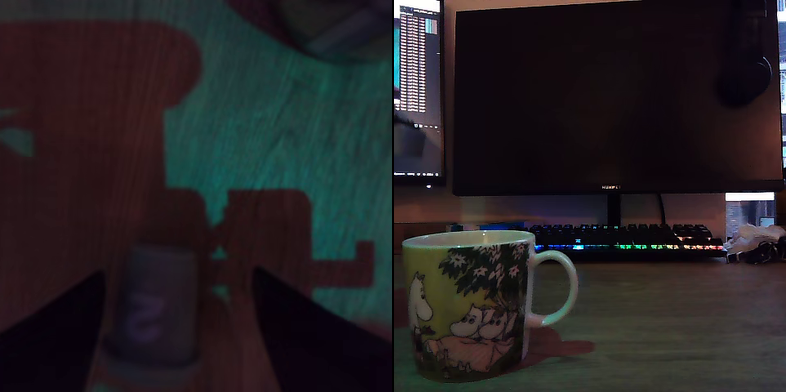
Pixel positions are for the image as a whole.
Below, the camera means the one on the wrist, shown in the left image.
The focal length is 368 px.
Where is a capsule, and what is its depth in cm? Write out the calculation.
Pixel: (154, 314)
Opposite edges: (115, 315), (196, 315)
Size in the image = 196 - 115 = 81 px
Actual size ~ 3.0 cm
Distance = focal length * actual size / size in the image = 368 * 3.0 / 81 = 13.6 cm
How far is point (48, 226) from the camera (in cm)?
15.0
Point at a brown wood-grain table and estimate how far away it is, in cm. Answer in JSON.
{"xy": [307, 156], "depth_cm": 13.7}
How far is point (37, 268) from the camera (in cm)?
15.3
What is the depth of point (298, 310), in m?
0.094
